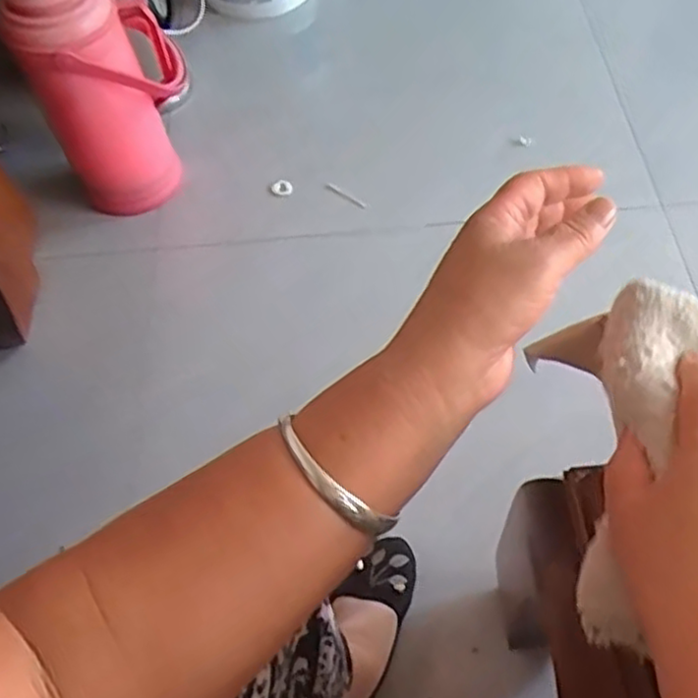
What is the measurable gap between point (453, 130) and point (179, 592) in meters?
1.548

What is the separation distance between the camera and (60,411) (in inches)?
36.03

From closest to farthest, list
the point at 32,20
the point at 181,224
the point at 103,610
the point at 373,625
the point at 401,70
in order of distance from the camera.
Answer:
the point at 103,610, the point at 373,625, the point at 32,20, the point at 181,224, the point at 401,70

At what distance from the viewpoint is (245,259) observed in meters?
1.092

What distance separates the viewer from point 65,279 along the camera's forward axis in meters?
1.051

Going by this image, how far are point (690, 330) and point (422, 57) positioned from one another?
1.414 metres

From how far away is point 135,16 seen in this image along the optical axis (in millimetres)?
950

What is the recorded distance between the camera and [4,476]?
914 mm

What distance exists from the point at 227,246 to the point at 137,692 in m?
0.871

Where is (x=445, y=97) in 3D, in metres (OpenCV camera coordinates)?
(0.229, -0.589, 1.639)

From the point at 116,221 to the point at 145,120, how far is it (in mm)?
191

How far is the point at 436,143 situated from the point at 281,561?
1.508m

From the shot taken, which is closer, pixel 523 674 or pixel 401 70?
pixel 523 674

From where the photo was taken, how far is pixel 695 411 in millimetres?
272

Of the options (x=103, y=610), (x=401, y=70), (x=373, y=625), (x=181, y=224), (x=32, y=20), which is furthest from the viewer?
(x=401, y=70)

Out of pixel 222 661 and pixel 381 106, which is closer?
pixel 222 661

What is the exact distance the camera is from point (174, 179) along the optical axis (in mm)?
1089

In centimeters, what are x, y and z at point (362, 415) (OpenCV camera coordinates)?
(0.6, 2.7, 28.3)

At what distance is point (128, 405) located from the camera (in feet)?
3.089

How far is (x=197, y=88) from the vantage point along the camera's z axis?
128.6cm

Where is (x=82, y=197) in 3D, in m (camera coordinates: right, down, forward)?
(-0.410, -0.234, 1.113)

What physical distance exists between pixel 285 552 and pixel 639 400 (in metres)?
0.163

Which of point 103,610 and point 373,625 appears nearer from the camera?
point 103,610
